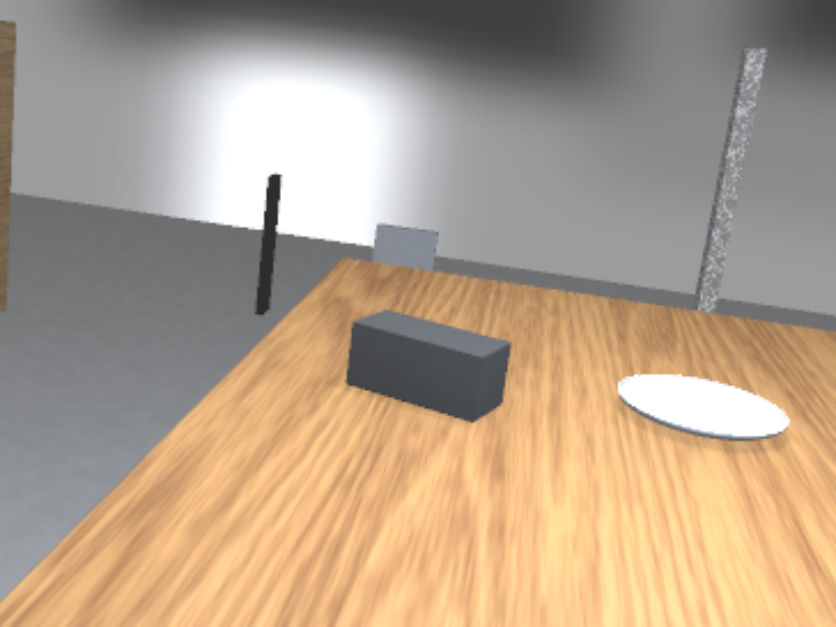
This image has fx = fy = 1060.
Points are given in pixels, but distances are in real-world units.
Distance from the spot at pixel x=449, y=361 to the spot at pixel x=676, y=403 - 23.2 centimetres
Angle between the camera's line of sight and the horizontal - 15°
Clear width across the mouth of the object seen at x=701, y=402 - 14.1 centimetres
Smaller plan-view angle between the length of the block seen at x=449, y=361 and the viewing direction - 64°
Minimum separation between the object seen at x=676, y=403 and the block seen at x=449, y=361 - 10.4 centimetres
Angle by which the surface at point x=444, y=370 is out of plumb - 0°
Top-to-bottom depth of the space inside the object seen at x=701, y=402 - 1.1 centimetres
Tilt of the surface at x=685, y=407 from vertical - 90°
